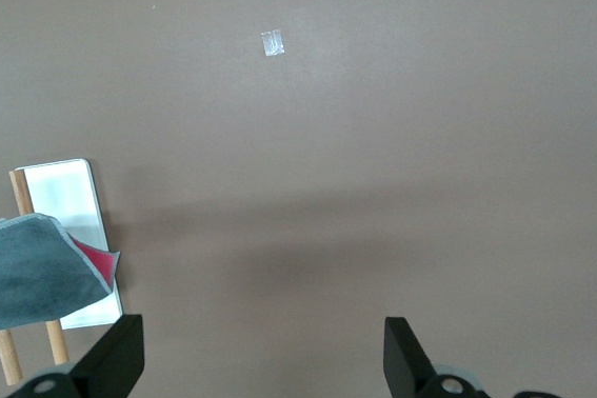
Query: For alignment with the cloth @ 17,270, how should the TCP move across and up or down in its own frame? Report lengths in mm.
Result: 297 left, 75 down
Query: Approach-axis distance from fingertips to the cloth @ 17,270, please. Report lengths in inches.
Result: 11.1
